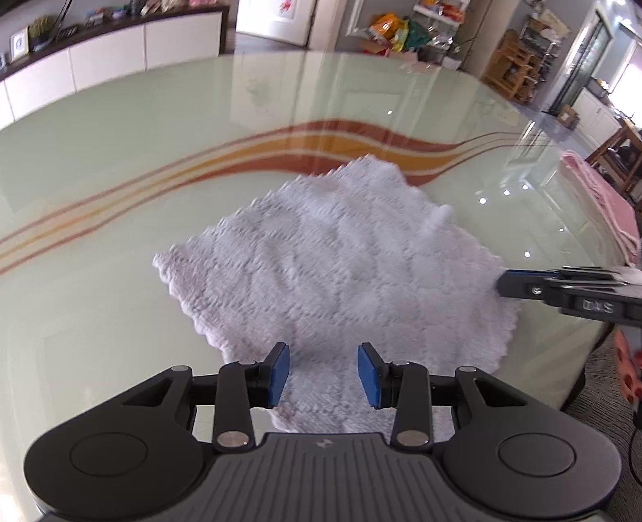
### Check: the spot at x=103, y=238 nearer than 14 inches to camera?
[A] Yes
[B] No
[A] Yes

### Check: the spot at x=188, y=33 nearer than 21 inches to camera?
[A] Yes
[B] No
[B] No

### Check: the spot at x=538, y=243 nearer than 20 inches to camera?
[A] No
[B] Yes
[B] Yes

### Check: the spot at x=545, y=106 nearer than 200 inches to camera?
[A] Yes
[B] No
[A] Yes

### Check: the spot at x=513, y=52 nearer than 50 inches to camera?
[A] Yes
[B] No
[B] No

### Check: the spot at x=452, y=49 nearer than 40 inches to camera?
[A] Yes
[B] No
[B] No

